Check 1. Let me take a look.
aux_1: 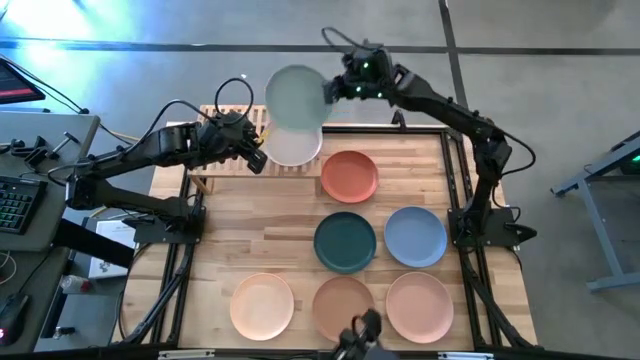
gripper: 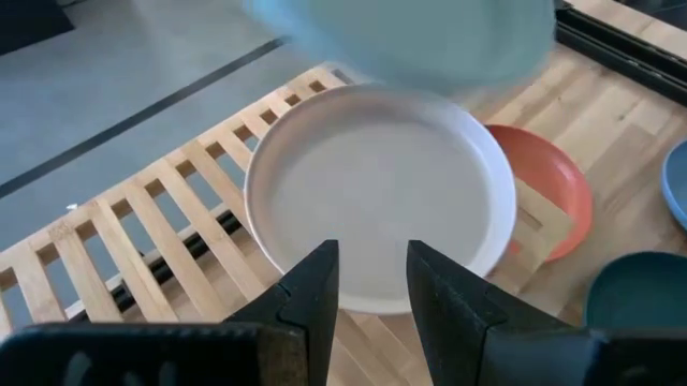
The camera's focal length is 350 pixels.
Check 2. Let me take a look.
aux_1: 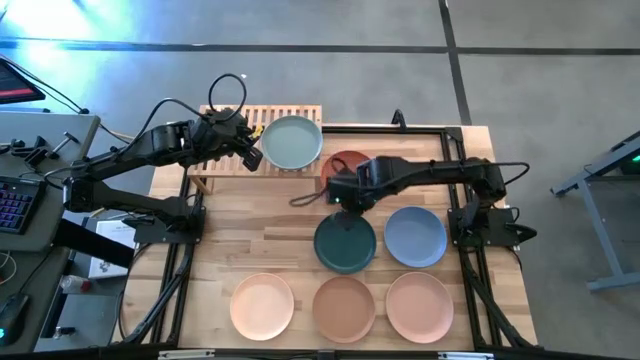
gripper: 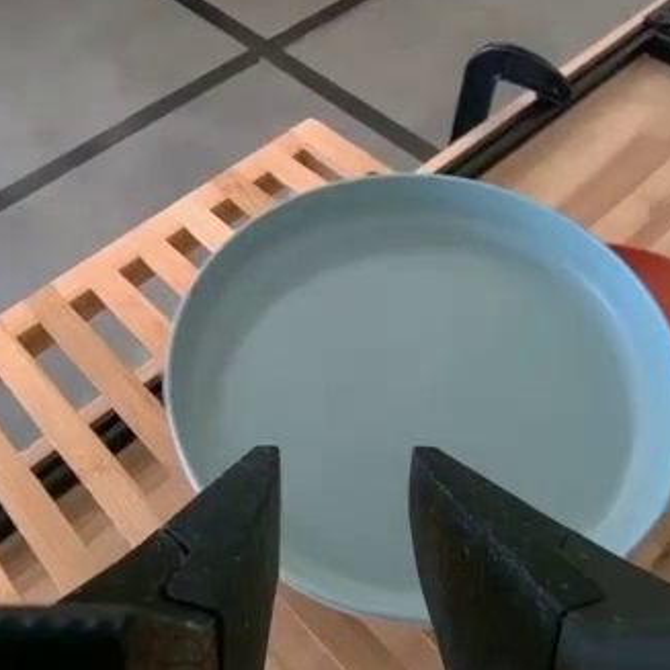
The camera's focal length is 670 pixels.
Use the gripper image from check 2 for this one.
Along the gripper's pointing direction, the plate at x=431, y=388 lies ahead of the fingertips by 6 inches.
